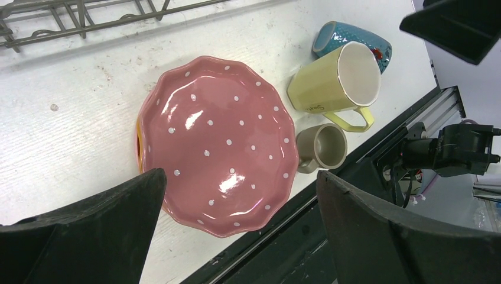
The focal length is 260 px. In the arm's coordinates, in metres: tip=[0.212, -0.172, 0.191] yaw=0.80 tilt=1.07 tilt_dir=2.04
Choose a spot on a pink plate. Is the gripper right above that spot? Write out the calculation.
Pink plate: pixel (216, 136)
Spot straight below the gripper: (182, 171)
Offset right in the picture ≈ 0.040 m
Offset up in the picture ≈ 0.039 m
Picture right, in the arm's axes = (cos(yaw), sin(yaw)) = (cos(0.80), sin(0.80)) = (0.697, 0.717)
Picture up, in the arm's axes = (-sin(yaw), cos(yaw)) = (-0.717, 0.697)
Move = offset right × picture right + offset up × picture up = 0.040 × (0.697, 0.717) + 0.039 × (-0.717, 0.697) = (0.000, 0.056) m
New position = tip + move = (0.212, -0.172) + (0.000, 0.056) = (0.212, -0.116) m
Length of the move = √(0.000² + 0.056²) = 0.056 m
Lined up (within 0.02 m)? 0.056 ≥ 0.02, so no
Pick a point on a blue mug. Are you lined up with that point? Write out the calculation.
Blue mug: pixel (338, 32)
Spot straight below the gripper: (182, 171)
Offset right in the picture ≈ 0.226 m
Offset up in the picture ≈ 0.205 m
Picture right, in the arm's axes = (cos(yaw), sin(yaw)) = (cos(0.80), sin(0.80)) = (0.697, 0.717)
Picture up, in the arm's axes = (-sin(yaw), cos(yaw)) = (-0.717, 0.697)
Move = offset right × picture right + offset up × picture up = 0.226 × (0.697, 0.717) + 0.205 × (-0.717, 0.697) = (0.011, 0.305) m
New position = tip + move = (0.212, -0.172) + (0.011, 0.305) = (0.223, 0.133) m
Length of the move = √(0.011² + 0.305²) = 0.305 m
Lined up (within 0.02 m)? 0.305 ≥ 0.02, so no
